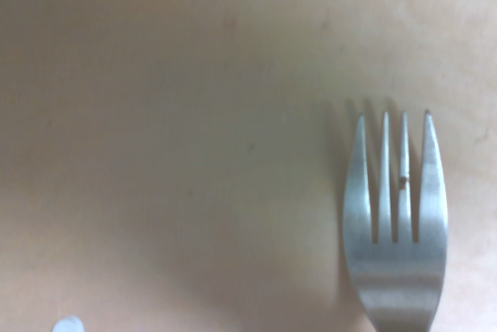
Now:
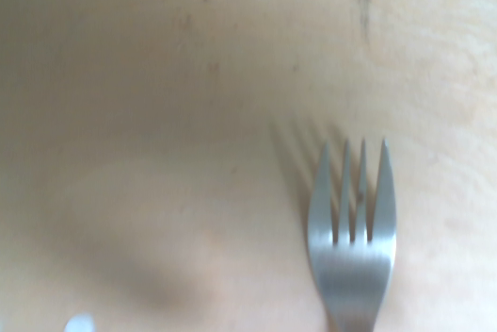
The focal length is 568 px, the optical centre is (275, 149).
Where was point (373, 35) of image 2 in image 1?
out of view
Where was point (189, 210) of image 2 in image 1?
[196, 195]
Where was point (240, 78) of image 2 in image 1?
[257, 38]
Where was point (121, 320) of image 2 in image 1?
[116, 323]
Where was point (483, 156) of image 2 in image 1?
out of view
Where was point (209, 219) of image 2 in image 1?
[220, 205]
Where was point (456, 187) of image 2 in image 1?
out of view
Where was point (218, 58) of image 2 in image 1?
[232, 12]
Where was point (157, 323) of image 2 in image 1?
[159, 326]
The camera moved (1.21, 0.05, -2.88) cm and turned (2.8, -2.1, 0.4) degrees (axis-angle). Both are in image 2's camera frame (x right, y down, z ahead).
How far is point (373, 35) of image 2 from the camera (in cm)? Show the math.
Same point in image 1: out of view, so can't triangulate
Estimated depth ≈ 18.4 cm
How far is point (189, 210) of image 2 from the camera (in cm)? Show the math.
Same point in image 1: (196, 195)
Lens distortion: small
Without the rotation = (196, 195) rotated by (-2.8, 2.1, -0.4) degrees = (217, 223)
Disparity in x = 217 - 189 = 28 px
Pixels from centre = 217 - 275 = -58 px
Depth = (focal length * move right - pixels from centre * move ahead) / disparity = (568 * 1.21 - (-58) * (-2.88)) / 28 = (687.28 - 167.04) / 28 = 520.24 / 28 = 18.6 cm
